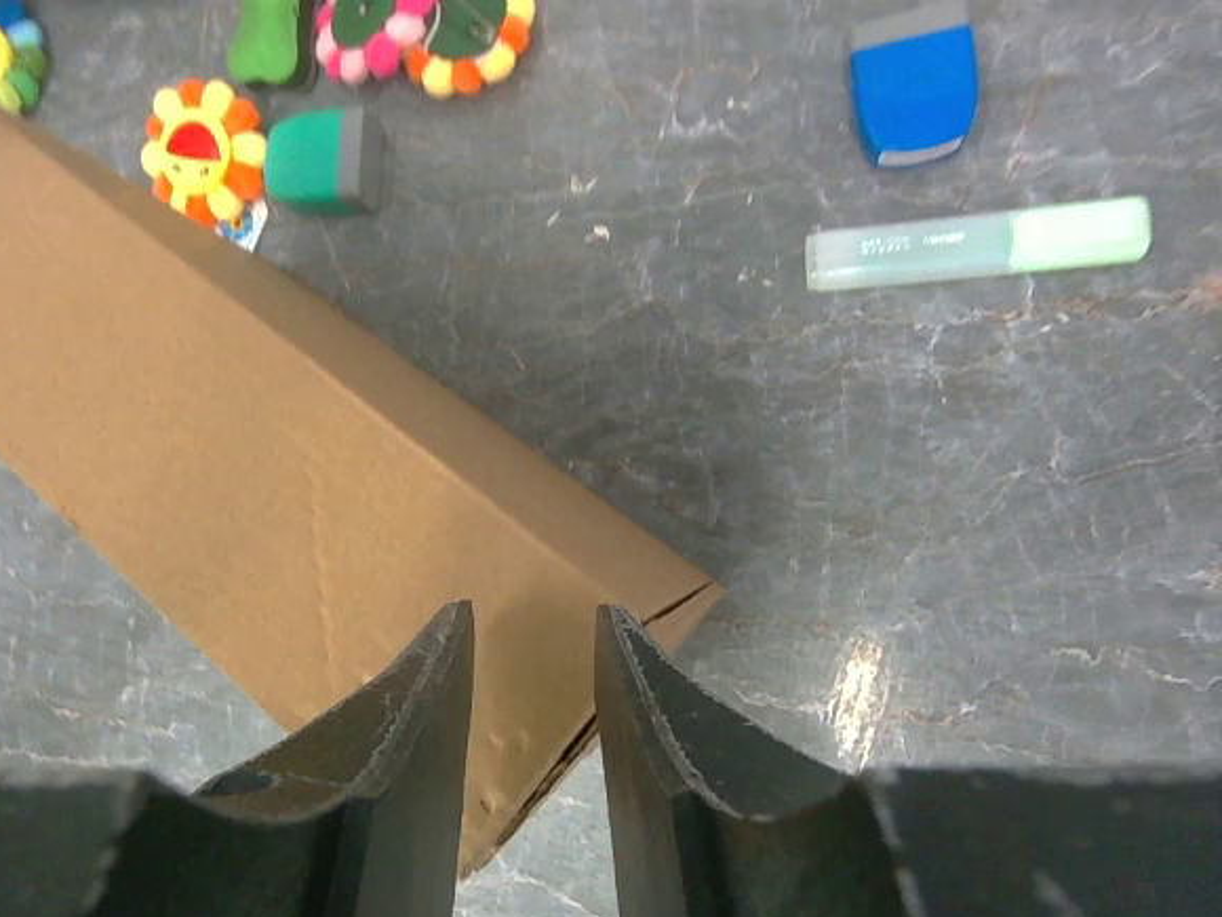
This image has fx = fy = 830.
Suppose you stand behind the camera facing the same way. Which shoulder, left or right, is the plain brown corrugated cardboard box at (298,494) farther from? right
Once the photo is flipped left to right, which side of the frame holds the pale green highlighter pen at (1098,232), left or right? left
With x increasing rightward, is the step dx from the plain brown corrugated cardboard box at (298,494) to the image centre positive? yes
